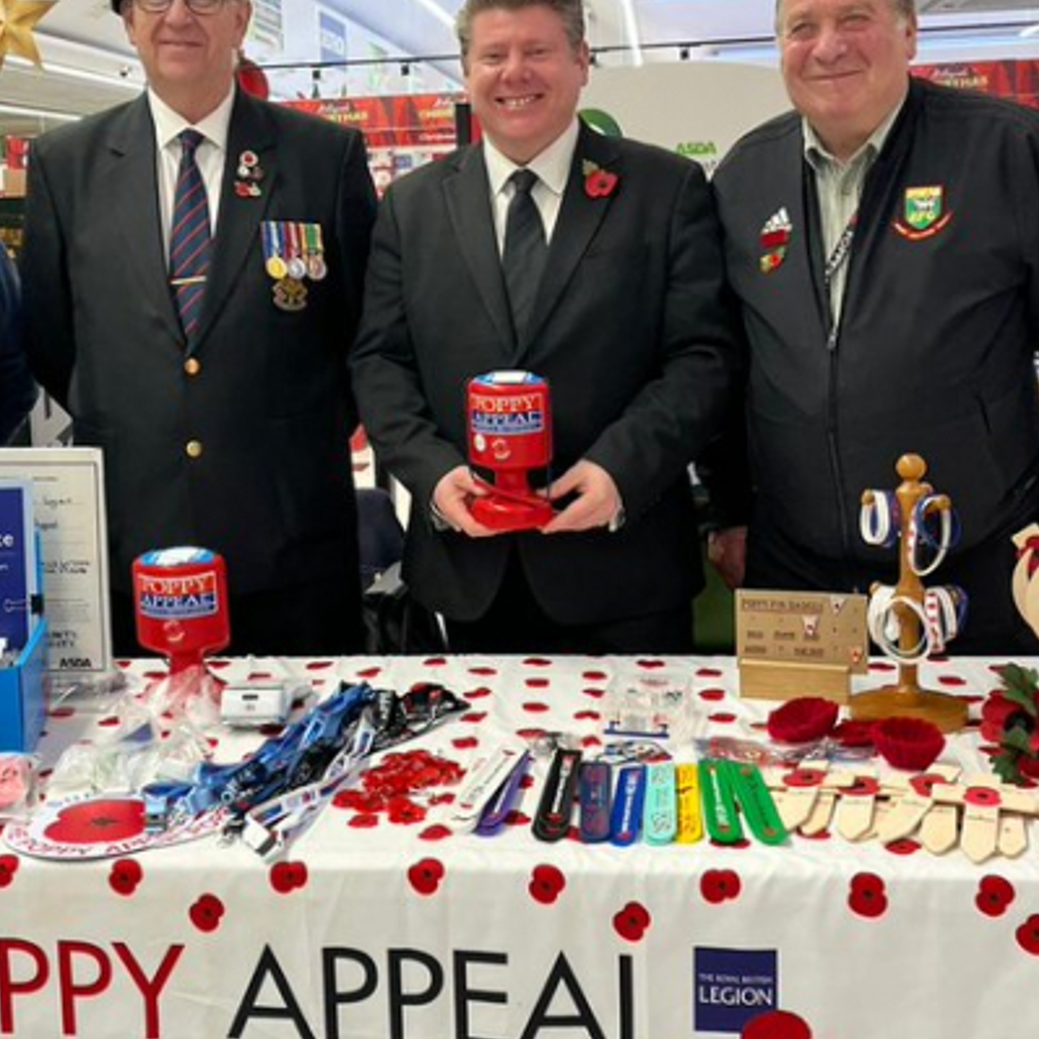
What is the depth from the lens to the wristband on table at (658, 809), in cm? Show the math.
Edges: (665, 761), (658, 846)
Physical size across the line of sight ~ 9.3 cm
Apparent size = sqrt((665 - 658)**2 + (846 - 761)**2) = 85 px
Focal length ~ 1400 px
Distance from the camera = focal length * physical size / apparent size = 1400 * 9.3 / 85 = 153.2 cm
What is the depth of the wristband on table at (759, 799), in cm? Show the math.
Edges: (739, 763), (774, 845)
Physical size across the line of sight ~ 9.7 cm
Apparent size = sqrt((774 - 739)**2 + (845 - 763)**2) = 89 px
Distance from the camera = focal length * physical size / apparent size = 1400 * 9.7 / 89 = 152.6 cm
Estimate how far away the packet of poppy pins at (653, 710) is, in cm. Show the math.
Edges: (604, 705), (689, 705)
Physical size across the line of sight ~ 11.0 cm
Apparent size = 689 - 604 = 85 px
Distance from the camera = focal length * physical size / apparent size = 1400 * 11.0 / 85 = 181.2 cm
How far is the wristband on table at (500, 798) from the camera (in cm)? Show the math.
Edges: (534, 757), (480, 836)
Physical size across the line of sight ~ 10.6 cm
Apparent size = sqrt((534 - 480)**2 + (836 - 757)**2) = 96 px
Distance from the camera = focal length * physical size / apparent size = 1400 * 10.6 / 96 = 154.6 cm
